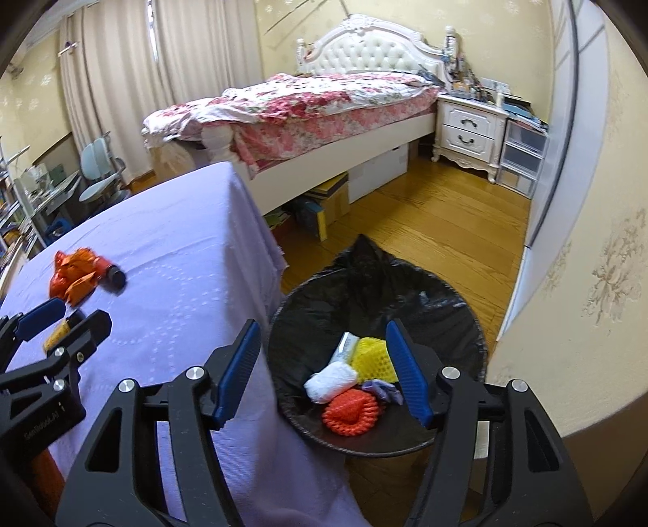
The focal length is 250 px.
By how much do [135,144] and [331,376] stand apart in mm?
3028

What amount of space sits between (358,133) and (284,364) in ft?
3.443

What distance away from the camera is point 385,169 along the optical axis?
54.41 inches

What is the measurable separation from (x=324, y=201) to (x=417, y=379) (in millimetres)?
1030

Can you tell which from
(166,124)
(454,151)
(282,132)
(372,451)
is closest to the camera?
(372,451)

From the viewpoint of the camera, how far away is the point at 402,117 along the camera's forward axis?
3.945ft

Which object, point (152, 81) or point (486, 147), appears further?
point (152, 81)

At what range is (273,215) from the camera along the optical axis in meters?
1.098

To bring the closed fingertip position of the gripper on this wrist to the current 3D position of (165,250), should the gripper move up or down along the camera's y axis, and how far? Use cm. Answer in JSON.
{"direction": "up", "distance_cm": 4.9}

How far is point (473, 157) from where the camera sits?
1440 mm

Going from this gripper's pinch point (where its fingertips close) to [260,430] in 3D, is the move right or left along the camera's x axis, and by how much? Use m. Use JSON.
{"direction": "left", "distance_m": 0.040}

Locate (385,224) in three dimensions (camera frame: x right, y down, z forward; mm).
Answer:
(299, -183, 1185)

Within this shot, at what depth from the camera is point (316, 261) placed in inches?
40.92

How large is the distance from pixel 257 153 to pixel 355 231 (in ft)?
1.979

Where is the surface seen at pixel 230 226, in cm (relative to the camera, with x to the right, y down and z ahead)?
(-10.2, -3.9, 25.7)

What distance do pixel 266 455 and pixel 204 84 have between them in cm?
327.2

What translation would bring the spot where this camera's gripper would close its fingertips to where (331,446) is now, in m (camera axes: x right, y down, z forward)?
(0.006, 0.139, 0.062)

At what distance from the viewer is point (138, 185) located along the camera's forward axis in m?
2.120

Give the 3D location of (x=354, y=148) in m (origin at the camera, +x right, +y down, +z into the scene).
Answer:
(0.140, -0.527, 1.067)

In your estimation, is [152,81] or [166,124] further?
[152,81]

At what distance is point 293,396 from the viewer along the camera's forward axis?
28.1 centimetres

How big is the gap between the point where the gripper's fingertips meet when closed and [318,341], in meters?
0.225

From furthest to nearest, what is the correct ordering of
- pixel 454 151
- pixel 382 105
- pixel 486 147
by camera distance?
pixel 454 151 > pixel 486 147 > pixel 382 105

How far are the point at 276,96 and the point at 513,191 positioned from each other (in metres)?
1.672

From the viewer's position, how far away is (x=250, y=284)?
293 mm

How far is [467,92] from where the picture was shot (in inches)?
52.31

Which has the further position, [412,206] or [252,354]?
[412,206]
